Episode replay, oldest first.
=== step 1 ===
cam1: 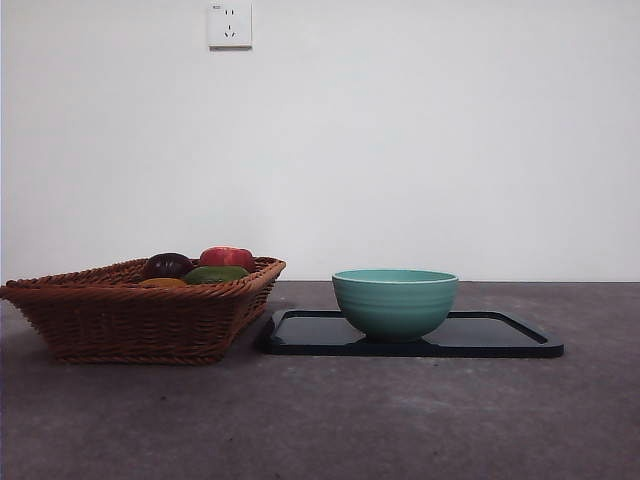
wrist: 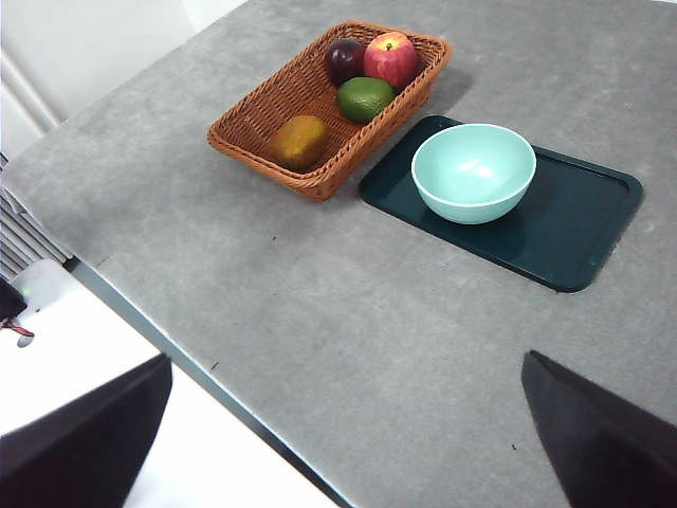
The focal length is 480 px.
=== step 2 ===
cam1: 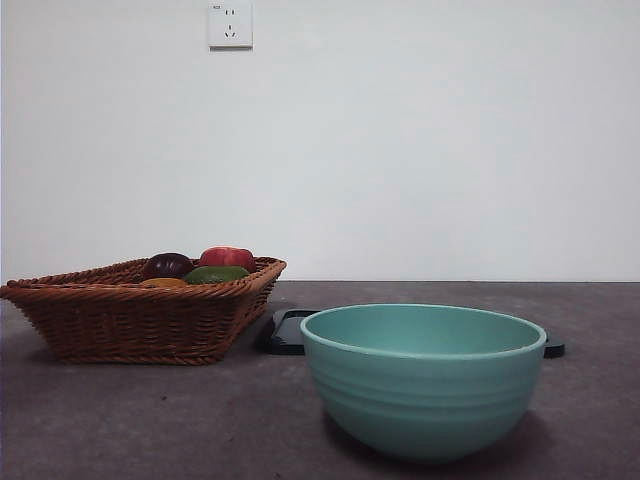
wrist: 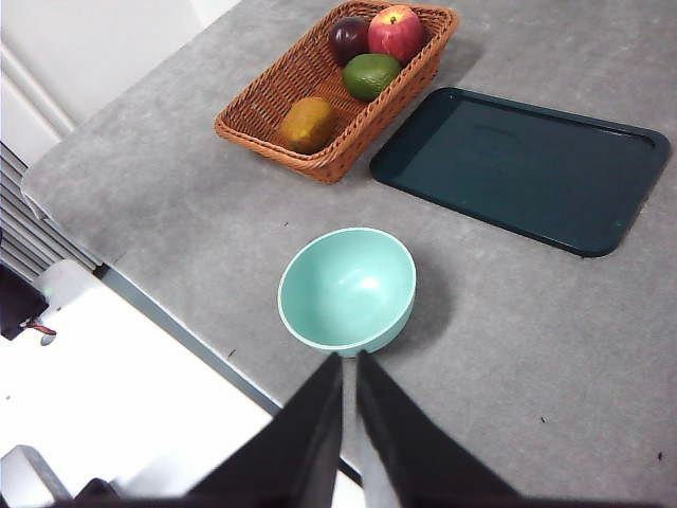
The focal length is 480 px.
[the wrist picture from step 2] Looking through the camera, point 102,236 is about 60.2 cm away.
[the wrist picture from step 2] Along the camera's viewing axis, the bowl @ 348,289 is 44.8 cm out.
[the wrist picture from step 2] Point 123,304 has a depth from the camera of 52.3 cm.
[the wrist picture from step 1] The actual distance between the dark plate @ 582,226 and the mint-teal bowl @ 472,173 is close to 12.6 cm.
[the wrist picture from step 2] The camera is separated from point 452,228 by 46.8 cm.
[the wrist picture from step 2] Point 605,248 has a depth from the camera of 40.6 cm.
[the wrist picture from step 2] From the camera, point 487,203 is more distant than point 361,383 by 36.8 cm.
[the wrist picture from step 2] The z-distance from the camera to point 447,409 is 36.8 cm.
